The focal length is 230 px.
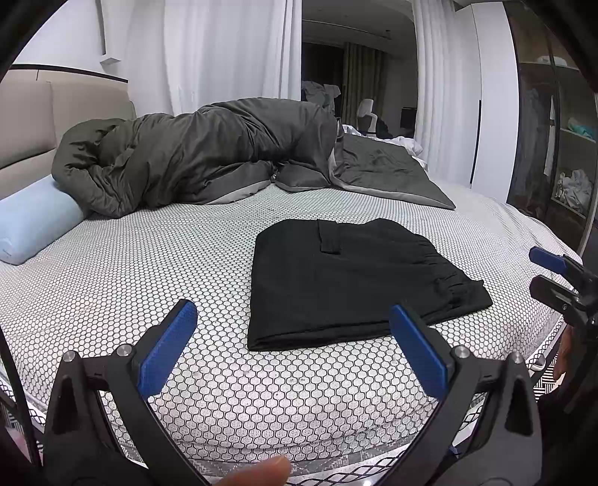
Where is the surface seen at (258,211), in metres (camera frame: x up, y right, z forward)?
(0.091, -0.108, 0.689)

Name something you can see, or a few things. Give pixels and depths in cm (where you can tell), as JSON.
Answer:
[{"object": "open wardrobe", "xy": [561, 150]}, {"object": "dark grey duvet", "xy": [209, 165], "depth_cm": 69.4}, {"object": "honeycomb-patterned bed", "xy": [131, 284], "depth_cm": 32.2}, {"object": "light blue bolster pillow", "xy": [34, 221]}]

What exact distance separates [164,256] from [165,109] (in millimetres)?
1844

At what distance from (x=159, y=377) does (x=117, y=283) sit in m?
0.36

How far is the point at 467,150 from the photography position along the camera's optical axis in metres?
2.43

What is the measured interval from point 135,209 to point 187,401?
2.195 ft

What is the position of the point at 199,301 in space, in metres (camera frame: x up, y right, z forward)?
(-0.090, -0.141, 0.314)

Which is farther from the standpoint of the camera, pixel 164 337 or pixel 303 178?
pixel 303 178

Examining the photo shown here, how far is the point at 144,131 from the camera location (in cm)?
60.5

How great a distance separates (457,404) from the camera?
4.1cm

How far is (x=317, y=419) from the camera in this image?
17.0 centimetres

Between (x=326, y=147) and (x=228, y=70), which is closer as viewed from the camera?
(x=326, y=147)

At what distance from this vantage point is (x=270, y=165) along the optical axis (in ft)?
2.93

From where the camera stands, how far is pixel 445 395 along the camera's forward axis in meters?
0.05

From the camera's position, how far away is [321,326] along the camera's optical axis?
0.26 m

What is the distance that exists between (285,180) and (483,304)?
762 mm

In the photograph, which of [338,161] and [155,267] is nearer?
[155,267]

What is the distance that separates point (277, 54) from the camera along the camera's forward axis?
1.60 metres
